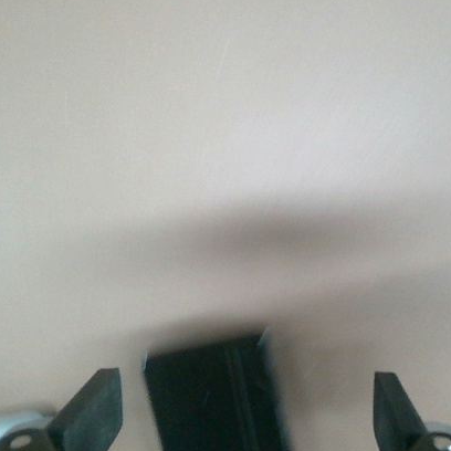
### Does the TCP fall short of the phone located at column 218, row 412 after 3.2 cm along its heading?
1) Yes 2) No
1) Yes

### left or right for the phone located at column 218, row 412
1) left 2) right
1) left

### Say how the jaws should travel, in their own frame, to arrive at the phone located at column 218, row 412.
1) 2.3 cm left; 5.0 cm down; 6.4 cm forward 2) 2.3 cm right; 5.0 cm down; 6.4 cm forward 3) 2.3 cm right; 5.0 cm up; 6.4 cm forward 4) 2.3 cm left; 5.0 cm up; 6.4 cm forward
1) 2.3 cm left; 5.0 cm down; 6.4 cm forward

